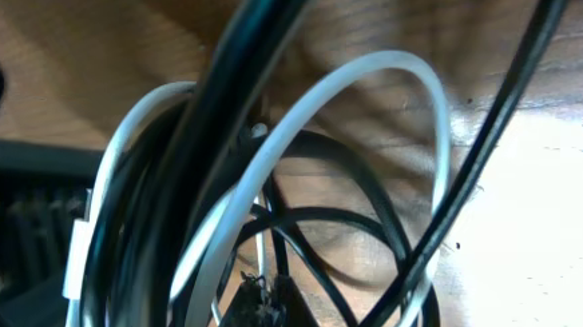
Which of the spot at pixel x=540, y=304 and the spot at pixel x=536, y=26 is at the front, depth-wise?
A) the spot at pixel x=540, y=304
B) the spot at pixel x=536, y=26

B)

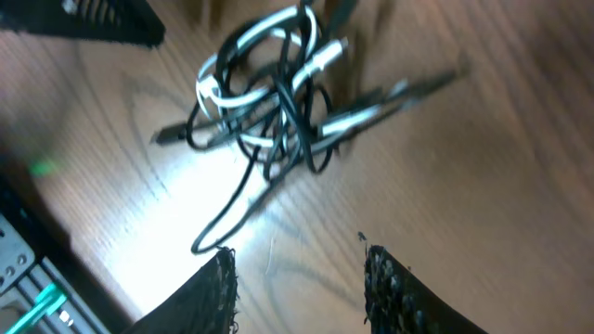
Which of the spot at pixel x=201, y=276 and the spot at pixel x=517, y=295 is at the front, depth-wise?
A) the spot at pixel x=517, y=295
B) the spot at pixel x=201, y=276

B)

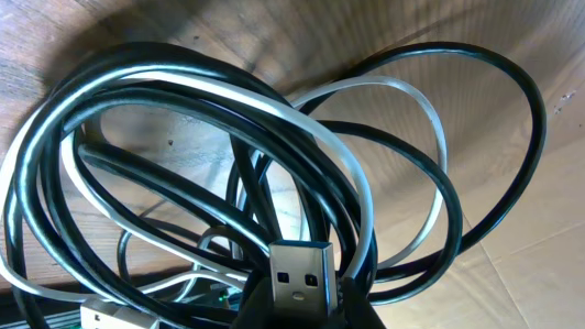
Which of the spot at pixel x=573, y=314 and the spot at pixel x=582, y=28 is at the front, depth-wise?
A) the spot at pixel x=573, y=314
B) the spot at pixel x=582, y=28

B)

